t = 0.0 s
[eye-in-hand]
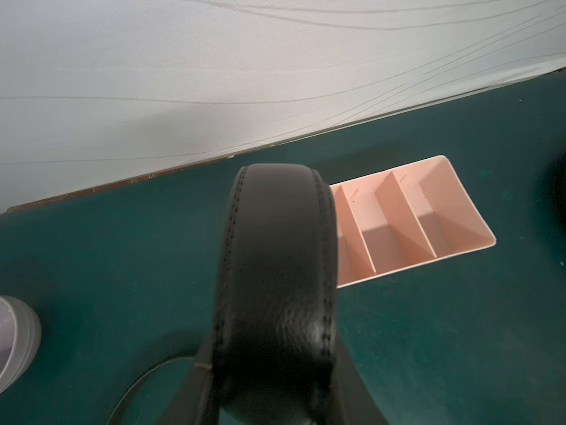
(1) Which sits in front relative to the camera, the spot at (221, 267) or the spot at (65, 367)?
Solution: From the camera's viewpoint, the closer of the spot at (221, 267) and the spot at (65, 367) is the spot at (221, 267).
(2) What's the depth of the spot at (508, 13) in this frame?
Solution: Seen from the camera, the spot at (508, 13) lies at a depth of 13.8 inches.
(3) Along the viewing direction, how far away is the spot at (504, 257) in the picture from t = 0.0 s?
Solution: The spot at (504, 257) in the picture from t = 0.0 s lies at roughly 14.0 inches from the camera.
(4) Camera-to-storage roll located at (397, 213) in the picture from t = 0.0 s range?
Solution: The camera is separated from the storage roll located at (397, 213) in the picture from t = 0.0 s by 13.4 inches.
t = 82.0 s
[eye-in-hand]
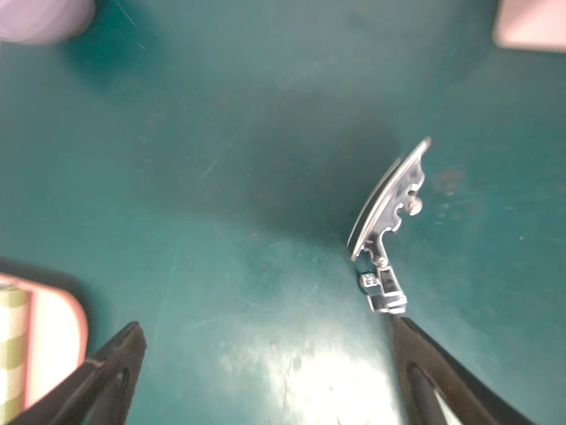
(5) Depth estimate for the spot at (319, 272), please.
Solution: Seen from the camera, the spot at (319, 272) lies at a depth of 6.6 inches.
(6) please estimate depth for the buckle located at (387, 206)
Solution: From the viewpoint of this photo, the buckle located at (387, 206) is 6.4 inches away.
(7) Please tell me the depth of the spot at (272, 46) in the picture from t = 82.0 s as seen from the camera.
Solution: The spot at (272, 46) in the picture from t = 82.0 s has a depth from the camera of 7.0 inches.
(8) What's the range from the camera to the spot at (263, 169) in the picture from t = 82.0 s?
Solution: The spot at (263, 169) in the picture from t = 82.0 s lies at roughly 6.9 inches from the camera.
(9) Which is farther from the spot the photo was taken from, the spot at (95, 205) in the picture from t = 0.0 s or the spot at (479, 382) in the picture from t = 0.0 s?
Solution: Between the spot at (95, 205) in the picture from t = 0.0 s and the spot at (479, 382) in the picture from t = 0.0 s, the one lying at greater depth is the spot at (95, 205) in the picture from t = 0.0 s.
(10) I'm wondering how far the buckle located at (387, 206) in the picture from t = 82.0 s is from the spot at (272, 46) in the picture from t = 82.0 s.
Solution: The spot at (272, 46) in the picture from t = 82.0 s and the buckle located at (387, 206) in the picture from t = 82.0 s sit about 5.4 inches from each other.
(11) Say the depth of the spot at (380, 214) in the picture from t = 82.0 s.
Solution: The estimated depth of the spot at (380, 214) in the picture from t = 82.0 s from the camera is 6.4 inches.
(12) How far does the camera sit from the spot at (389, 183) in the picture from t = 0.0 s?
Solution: The distance between the lens and the spot at (389, 183) in the picture from t = 0.0 s is 13.5 inches.
